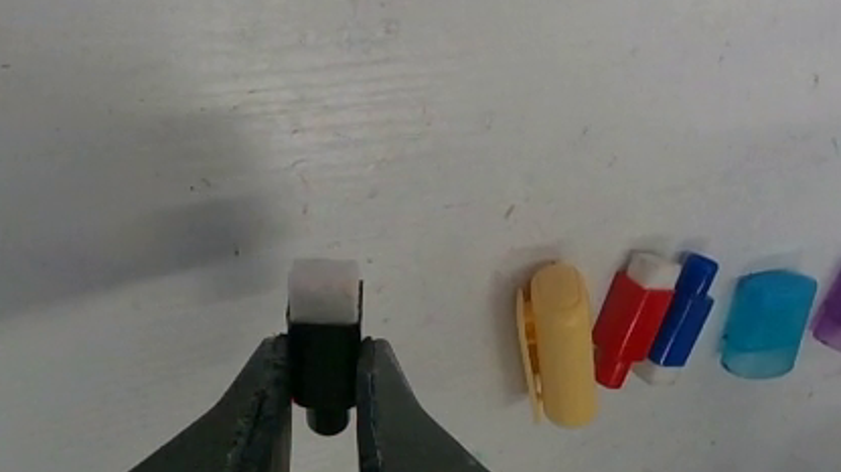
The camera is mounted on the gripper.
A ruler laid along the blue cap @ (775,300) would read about four centimetres.
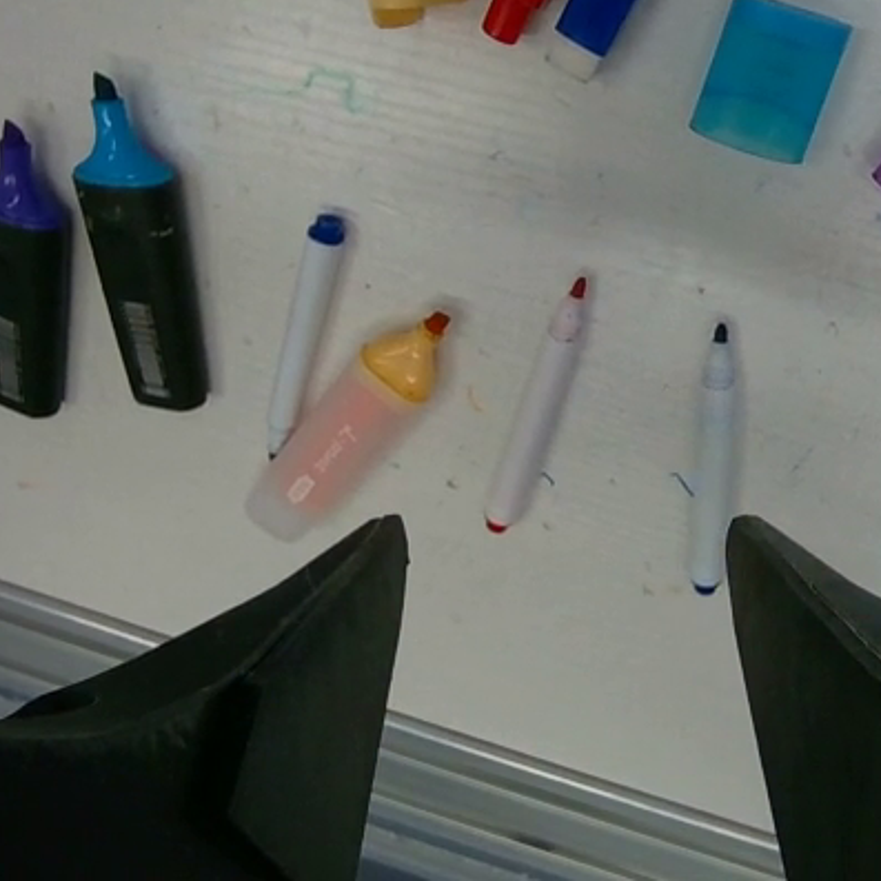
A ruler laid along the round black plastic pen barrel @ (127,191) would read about ten centimetres.
